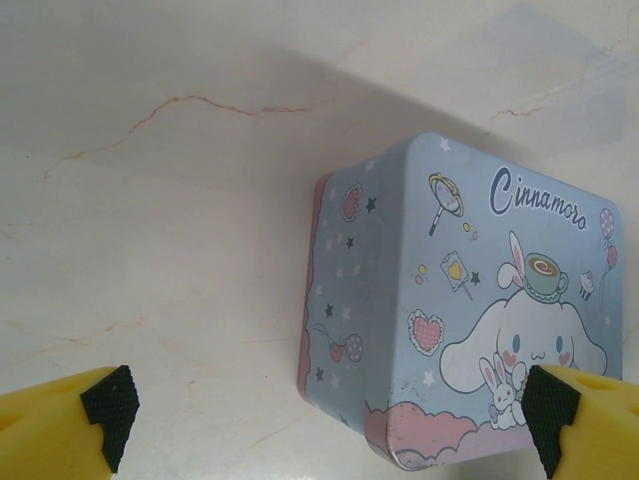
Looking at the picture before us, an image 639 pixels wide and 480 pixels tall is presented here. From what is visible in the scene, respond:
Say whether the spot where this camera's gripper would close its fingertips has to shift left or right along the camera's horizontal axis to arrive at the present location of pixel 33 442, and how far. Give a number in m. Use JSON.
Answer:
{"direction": "left", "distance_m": 0.049}

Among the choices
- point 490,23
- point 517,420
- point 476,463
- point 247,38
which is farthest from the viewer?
point 490,23

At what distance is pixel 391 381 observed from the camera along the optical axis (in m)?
0.139

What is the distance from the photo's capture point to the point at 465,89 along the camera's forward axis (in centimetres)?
28.5

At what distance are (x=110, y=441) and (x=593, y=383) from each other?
103mm

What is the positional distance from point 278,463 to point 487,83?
11.54 inches

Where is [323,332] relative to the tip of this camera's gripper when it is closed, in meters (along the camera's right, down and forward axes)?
(0.000, 0.010, 0.093)

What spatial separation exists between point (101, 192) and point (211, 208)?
46 millimetres

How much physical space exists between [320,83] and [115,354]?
0.172 metres

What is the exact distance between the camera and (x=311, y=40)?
0.724ft

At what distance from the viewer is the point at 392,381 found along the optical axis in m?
0.139

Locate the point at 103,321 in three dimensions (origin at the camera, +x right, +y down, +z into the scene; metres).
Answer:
(-0.090, 0.035, 0.161)

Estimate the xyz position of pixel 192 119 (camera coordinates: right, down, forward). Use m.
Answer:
(-0.061, -0.056, 0.185)

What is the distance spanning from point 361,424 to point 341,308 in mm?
48

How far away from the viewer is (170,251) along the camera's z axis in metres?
0.176

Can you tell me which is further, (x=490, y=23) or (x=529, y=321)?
(x=490, y=23)

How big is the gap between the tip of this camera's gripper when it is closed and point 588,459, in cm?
5.3

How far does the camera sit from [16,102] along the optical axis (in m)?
0.151

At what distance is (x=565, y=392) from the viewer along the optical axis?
0.078 metres

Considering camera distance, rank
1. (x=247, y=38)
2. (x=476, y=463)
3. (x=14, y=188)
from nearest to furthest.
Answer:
(x=14, y=188) < (x=247, y=38) < (x=476, y=463)

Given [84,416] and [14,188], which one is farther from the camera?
[14,188]

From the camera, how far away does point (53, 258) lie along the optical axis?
0.505 feet

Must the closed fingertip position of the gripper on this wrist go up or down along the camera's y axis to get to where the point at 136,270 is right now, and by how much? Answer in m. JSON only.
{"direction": "up", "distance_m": 0.021}

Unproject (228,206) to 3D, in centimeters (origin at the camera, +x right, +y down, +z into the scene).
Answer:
(-4.5, -1.5, 19.0)

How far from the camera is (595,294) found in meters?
0.212

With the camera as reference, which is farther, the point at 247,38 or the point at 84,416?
the point at 247,38

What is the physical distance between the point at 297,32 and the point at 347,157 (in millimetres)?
74
